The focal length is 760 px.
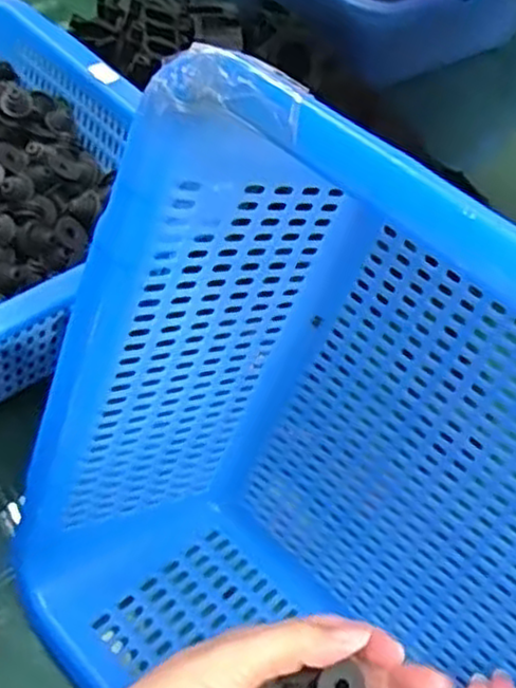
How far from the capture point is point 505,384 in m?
0.327

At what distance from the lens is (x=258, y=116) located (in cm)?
23.2

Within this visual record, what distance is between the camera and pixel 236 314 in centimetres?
35.3

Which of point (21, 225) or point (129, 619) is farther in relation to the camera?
point (21, 225)

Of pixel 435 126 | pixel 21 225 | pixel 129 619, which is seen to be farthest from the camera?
pixel 435 126

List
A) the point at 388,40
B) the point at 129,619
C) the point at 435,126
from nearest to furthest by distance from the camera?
the point at 129,619 → the point at 388,40 → the point at 435,126

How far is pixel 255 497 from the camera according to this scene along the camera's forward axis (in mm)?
436

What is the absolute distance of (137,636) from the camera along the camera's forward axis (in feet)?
1.299

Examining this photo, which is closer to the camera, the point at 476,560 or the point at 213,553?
the point at 476,560

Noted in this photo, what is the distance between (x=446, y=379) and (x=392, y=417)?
3.6 cm

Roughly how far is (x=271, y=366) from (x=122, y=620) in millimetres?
153

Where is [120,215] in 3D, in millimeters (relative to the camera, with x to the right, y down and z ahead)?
(-52, -48, 284)

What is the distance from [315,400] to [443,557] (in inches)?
3.85

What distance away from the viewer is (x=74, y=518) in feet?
1.268

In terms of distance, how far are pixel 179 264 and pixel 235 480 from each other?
0.171 m

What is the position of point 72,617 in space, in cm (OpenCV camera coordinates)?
(-9.4, 13.9, 39.1)

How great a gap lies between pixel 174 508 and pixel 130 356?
141 mm

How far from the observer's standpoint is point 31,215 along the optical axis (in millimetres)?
467

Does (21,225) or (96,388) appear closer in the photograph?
(96,388)

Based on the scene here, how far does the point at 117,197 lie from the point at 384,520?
0.211 m

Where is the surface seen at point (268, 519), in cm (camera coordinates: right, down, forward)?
(0.6, 9.9, 43.3)

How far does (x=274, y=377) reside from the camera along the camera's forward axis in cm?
39.9

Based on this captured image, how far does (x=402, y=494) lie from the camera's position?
1.224 ft
